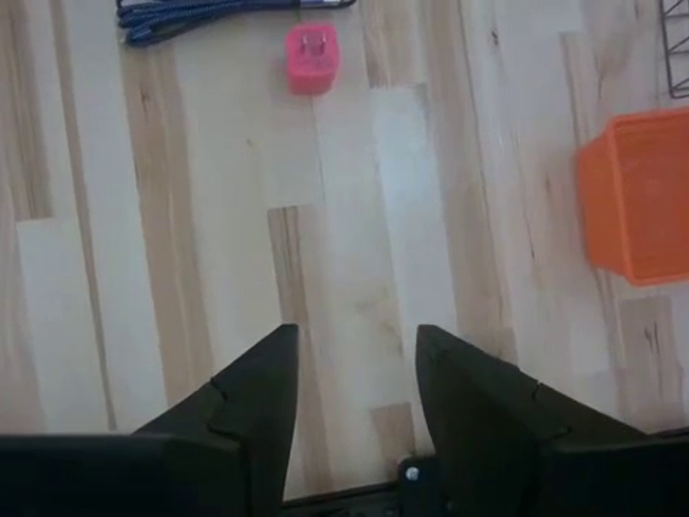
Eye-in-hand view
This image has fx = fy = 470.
jaw alignment to the pink plug block at (315,52):
Left: 10 millimetres, then up: 77 millimetres.
